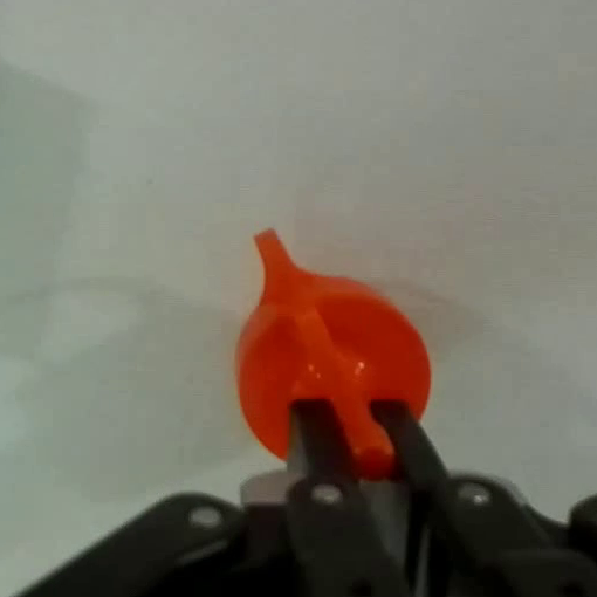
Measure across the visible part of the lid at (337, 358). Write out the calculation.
Physical size ~ 4.3 cm
Opposite edges: (240, 335), (430, 381)
Size in pixels = sqrt((430 - 240)**2 + (381 - 335)**2) = 195 px
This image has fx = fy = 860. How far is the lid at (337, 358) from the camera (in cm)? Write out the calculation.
Distance = focal length * physical size / size in pixels = 860 * 4.3 / 195 = 19.0 cm
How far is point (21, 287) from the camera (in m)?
0.201
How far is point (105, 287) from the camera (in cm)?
20.3
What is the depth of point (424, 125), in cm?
19.9
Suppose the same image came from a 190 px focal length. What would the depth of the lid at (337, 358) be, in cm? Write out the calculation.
Distance = focal length * physical size / size in pixels = 190 * 4.3 / 195 = 4.2 cm
